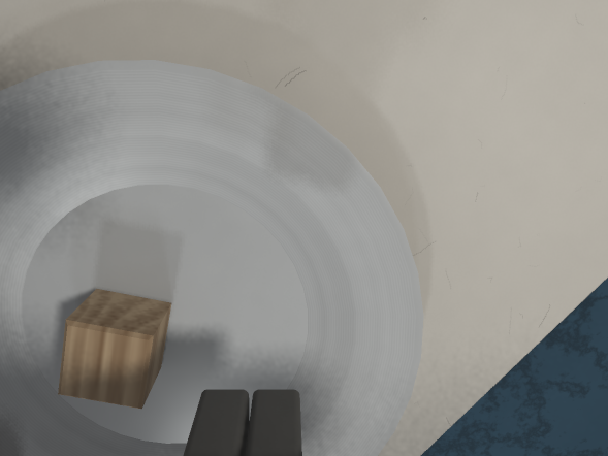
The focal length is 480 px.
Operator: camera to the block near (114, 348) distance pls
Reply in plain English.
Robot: Seen from the camera, the block near (114, 348) lies at a depth of 0.174 meters.
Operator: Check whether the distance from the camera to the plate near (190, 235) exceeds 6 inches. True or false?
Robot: true
